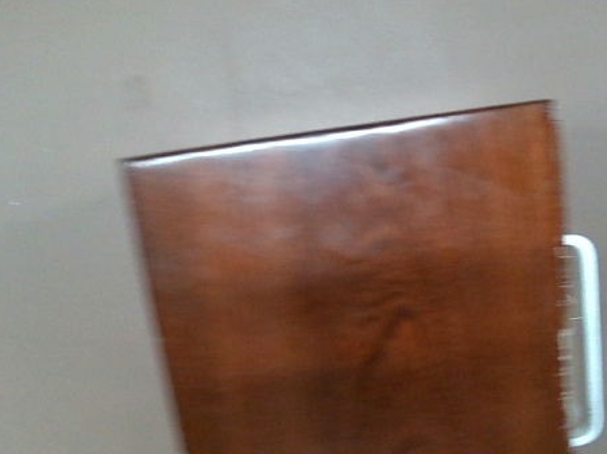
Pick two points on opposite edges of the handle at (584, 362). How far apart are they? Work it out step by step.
Actual span: about 22.9 cm
Endpoints: (580, 235), (587, 443)
Apparent span = sqrt((587 - 580)^2 + (443 - 235)^2) = 208 px
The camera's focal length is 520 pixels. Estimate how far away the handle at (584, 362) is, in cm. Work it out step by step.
Distance = focal length * actual span / apparent span = 520 * 22.9 / 208 = 57.2 cm
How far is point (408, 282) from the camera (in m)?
0.32
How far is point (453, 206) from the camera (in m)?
0.31
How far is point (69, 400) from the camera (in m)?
0.56
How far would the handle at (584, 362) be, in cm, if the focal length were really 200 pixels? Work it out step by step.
Distance = focal length * actual span / apparent span = 200 * 22.9 / 208 = 22.0 cm
